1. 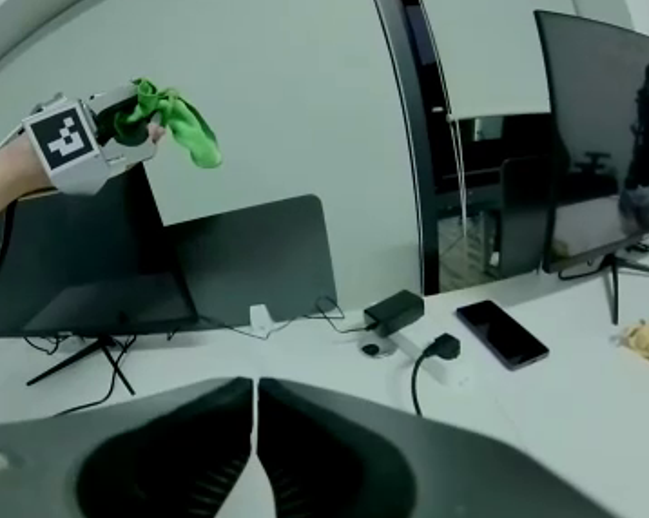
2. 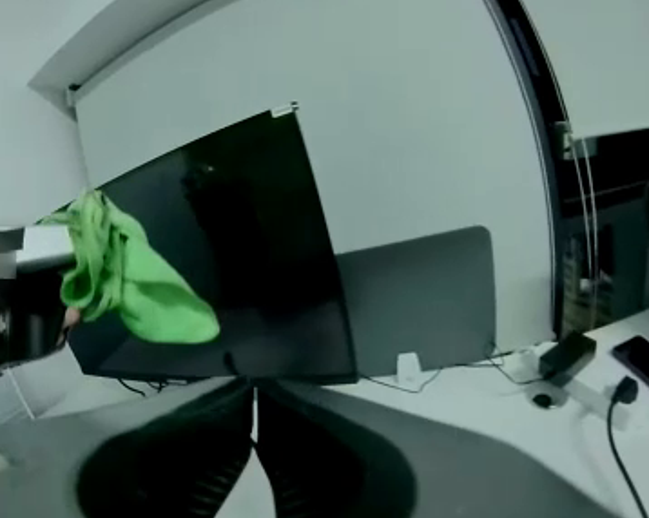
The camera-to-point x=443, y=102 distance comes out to 557 mm.
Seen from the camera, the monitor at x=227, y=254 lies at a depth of 329 mm.
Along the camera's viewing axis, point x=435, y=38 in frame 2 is 524 mm out.
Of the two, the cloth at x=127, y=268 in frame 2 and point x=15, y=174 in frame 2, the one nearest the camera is the cloth at x=127, y=268 in frame 2.
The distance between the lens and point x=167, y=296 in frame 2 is 173 mm.
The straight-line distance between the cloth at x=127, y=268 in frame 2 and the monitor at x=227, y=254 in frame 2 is 166 mm.
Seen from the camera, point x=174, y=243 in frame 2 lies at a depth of 330 mm.
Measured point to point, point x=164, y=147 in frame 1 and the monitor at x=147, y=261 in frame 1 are 395 mm apart.
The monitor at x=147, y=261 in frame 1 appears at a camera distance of 355 mm.
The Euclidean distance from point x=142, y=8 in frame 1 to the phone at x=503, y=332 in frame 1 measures 1086 mm.
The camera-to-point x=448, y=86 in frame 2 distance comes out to 548 mm.
